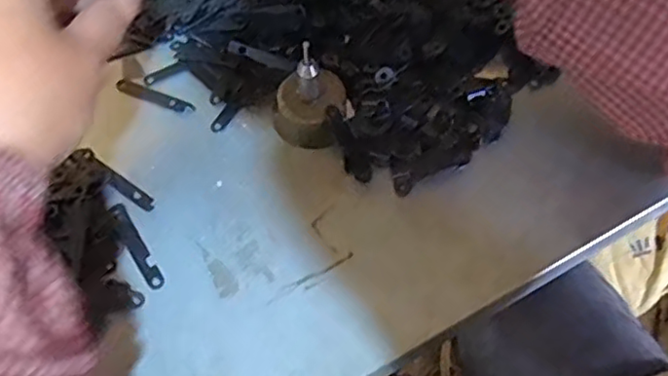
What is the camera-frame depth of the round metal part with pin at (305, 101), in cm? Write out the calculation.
Edge pixels: (307, 41), (307, 148)
Real size across the view ~ 6.2 cm
Size in the image = 148 - 41 = 107 px
Focal length ~ 640 px
Distance from the camera = focal length * real size / size in the image = 640 * 6.2 / 107 = 37.1 cm
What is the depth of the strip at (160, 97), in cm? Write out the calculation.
Edge pixels: (117, 81), (194, 110)
Real size across the view ~ 5.1 cm
Size in the image = sqrt((194 - 117)**2 + (110 - 81)**2) = 82 px
Distance from the camera = focal length * real size / size in the image = 640 * 5.1 / 82 = 39.8 cm
